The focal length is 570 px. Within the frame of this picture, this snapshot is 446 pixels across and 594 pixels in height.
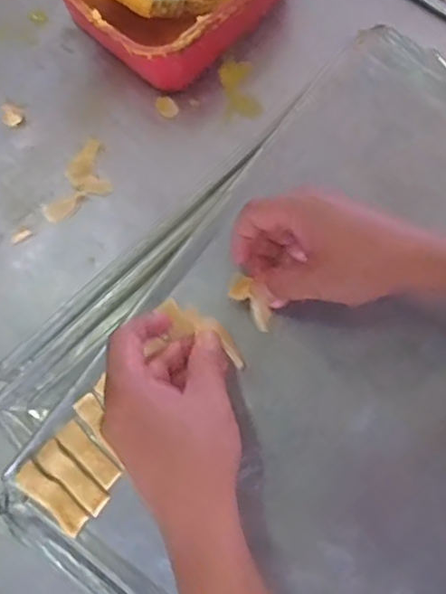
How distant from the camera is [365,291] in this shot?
1.187 feet

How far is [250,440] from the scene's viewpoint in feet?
1.363

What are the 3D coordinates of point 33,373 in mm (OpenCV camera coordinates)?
(-145, 58, 449)

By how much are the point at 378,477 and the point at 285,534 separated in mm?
76

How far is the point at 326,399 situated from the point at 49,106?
349mm

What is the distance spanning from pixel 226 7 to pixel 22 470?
1.257 ft

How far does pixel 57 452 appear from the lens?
1.344 feet

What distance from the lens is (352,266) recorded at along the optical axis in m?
0.360

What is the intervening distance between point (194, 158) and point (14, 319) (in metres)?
0.198

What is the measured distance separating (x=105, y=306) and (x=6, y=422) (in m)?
0.112

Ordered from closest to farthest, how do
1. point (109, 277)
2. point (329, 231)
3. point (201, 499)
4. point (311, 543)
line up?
point (201, 499)
point (329, 231)
point (311, 543)
point (109, 277)

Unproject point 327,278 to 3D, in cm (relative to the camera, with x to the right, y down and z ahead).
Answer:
(6.7, -1.2, 36.4)

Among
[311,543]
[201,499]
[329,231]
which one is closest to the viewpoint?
[201,499]

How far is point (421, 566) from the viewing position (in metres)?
0.388

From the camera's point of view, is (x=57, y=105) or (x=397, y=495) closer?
(x=397, y=495)

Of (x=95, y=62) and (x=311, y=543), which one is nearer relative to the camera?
(x=311, y=543)

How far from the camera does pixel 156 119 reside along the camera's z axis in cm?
50.2

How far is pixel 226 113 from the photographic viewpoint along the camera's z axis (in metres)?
0.494

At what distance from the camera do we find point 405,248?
35.4 centimetres

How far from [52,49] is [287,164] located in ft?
0.827

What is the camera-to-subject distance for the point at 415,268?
35.7 centimetres

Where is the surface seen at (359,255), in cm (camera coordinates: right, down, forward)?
(8.7, -2.7, 35.9)

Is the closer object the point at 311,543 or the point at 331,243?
the point at 331,243
